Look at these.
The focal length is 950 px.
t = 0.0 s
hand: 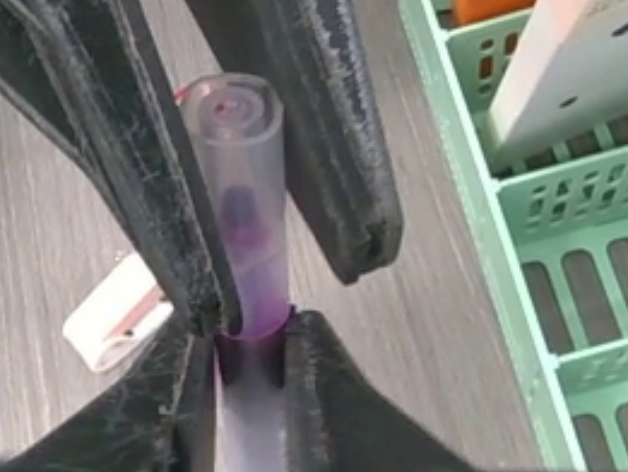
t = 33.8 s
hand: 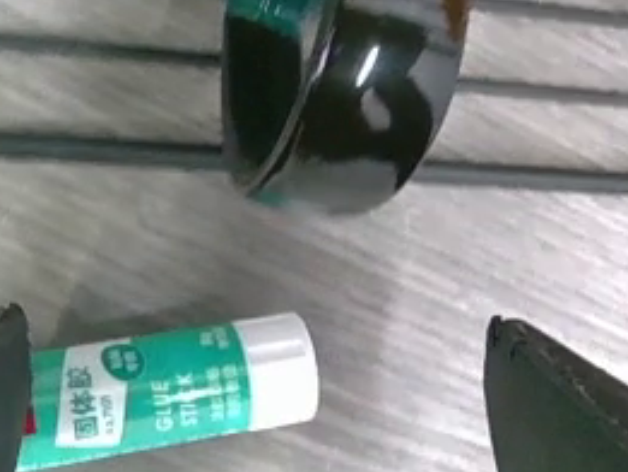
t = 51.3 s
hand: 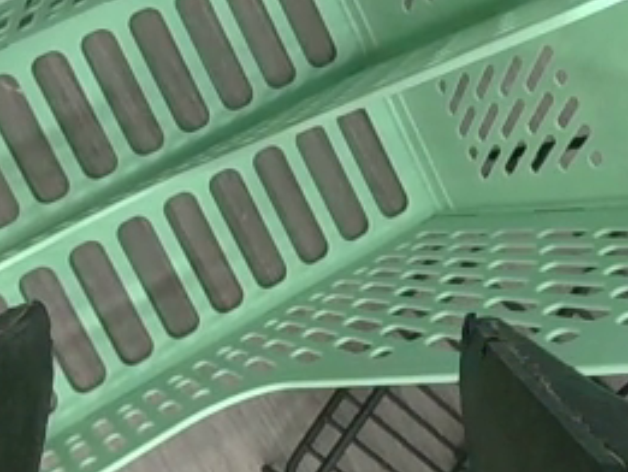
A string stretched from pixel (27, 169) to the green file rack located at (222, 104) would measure 9.2 cm.
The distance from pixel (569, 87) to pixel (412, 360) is 11.9 cm.
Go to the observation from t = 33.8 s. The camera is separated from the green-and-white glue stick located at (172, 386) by 15.7 cm.
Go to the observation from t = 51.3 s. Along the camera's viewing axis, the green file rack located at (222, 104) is 42.9 cm out.
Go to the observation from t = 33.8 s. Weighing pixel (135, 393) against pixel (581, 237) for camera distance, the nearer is pixel (135, 393).
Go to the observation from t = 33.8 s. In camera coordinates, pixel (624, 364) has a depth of 20.4 cm.
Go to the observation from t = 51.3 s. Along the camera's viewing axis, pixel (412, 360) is 29.1 cm out.
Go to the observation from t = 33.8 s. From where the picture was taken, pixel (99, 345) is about 16.1 cm away.
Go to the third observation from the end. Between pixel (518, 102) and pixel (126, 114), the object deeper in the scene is pixel (518, 102).
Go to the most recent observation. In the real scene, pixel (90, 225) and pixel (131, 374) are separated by 6.8 cm, point to point.
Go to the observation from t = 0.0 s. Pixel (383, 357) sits 48.0 cm from the camera.
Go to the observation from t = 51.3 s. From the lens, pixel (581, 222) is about 34.5 cm away.
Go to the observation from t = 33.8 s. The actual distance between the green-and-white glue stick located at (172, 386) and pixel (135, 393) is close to 0.6 cm.
